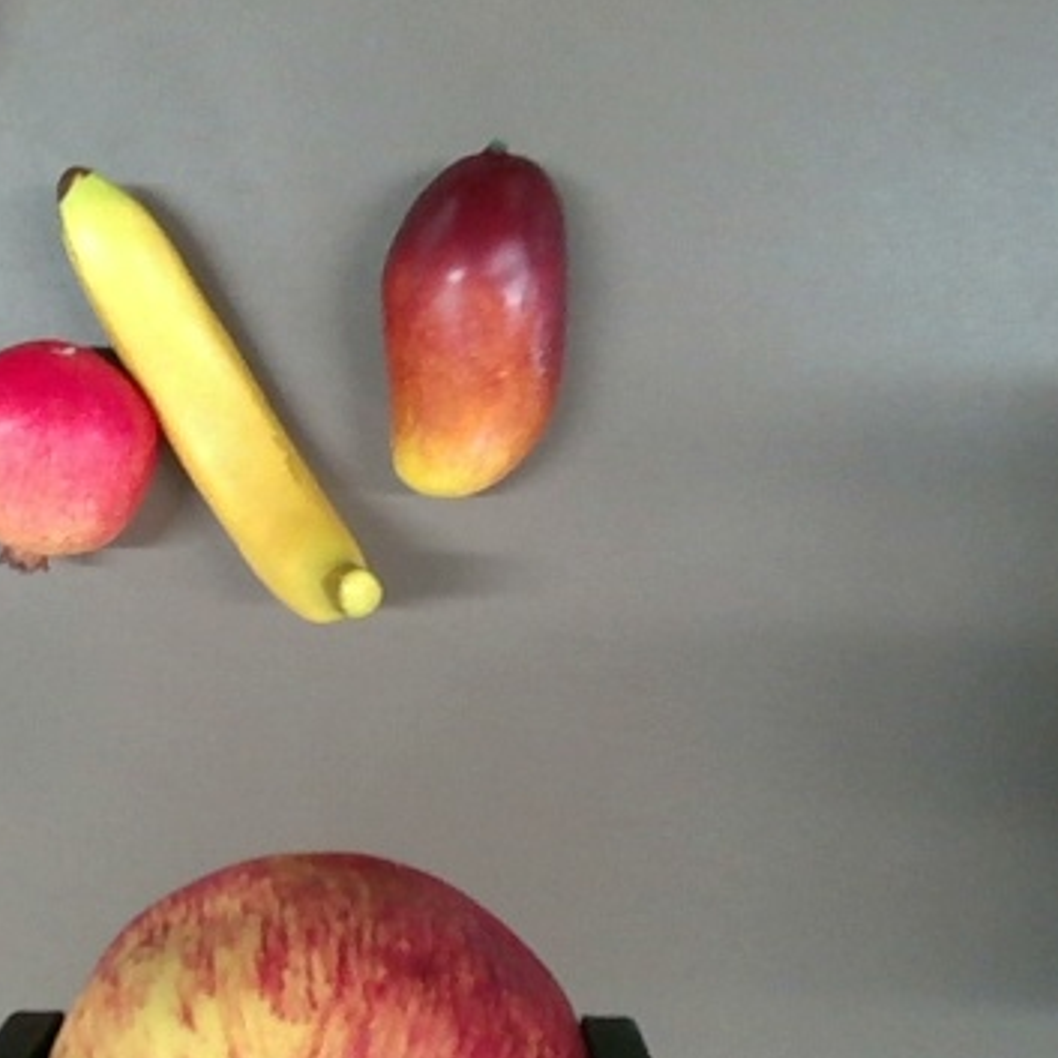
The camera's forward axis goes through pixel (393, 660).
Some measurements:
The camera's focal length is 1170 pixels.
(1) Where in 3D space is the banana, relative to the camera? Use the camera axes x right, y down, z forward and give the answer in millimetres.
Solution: (-62, -83, 432)
